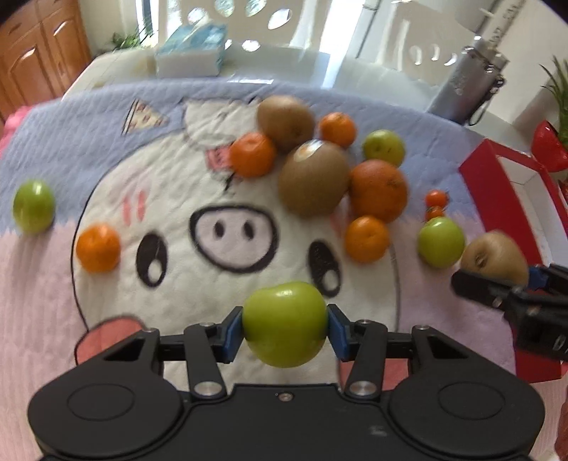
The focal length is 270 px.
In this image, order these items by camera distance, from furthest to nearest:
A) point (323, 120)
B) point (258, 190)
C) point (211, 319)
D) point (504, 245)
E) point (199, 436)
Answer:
1. point (323, 120)
2. point (258, 190)
3. point (211, 319)
4. point (504, 245)
5. point (199, 436)

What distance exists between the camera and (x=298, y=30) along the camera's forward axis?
1.427ft

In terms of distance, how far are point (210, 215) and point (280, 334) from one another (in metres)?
0.125

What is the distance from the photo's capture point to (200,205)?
0.210 meters

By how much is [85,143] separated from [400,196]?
12.78 inches

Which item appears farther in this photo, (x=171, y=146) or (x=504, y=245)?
(x=171, y=146)

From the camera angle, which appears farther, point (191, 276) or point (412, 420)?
point (191, 276)

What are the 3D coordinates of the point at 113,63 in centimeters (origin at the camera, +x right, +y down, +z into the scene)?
(-32.2, -34.8, 32.6)

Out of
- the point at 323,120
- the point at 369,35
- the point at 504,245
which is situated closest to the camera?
the point at 504,245

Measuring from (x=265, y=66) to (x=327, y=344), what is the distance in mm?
409

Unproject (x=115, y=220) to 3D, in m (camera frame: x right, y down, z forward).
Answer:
(-0.143, -0.024, 0.191)

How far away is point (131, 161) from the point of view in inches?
8.49

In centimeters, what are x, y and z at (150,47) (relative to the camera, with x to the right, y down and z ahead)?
(-26.4, -39.6, 35.6)

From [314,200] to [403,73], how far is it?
0.478 meters

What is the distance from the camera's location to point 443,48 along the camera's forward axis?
439mm

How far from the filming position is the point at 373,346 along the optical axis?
81mm

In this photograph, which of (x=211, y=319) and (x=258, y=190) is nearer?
(x=211, y=319)

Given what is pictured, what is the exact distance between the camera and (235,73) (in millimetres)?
336

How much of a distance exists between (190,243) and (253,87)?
206 millimetres

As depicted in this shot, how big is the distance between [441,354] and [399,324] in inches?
4.95

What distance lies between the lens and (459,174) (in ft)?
0.963

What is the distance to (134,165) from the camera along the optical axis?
0.214 meters

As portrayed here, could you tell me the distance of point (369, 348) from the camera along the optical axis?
3.16 inches
